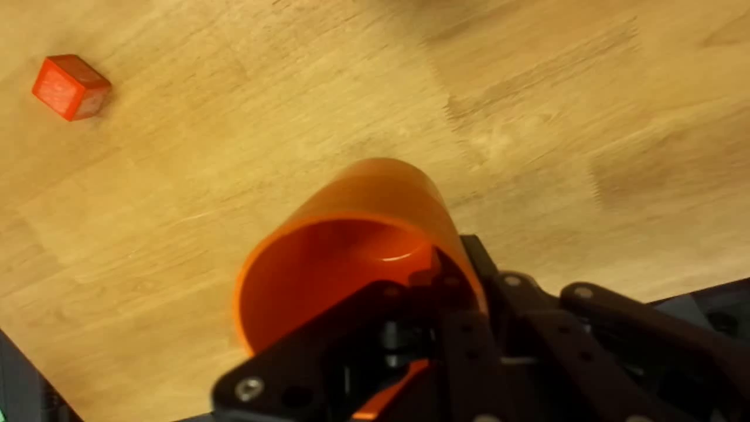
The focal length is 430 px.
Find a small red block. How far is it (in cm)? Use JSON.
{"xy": [71, 88], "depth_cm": 33.6}
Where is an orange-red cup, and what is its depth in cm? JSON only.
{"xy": [363, 235], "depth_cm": 22.1}
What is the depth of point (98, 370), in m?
0.513
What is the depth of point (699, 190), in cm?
32.0
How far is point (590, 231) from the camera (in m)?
0.346
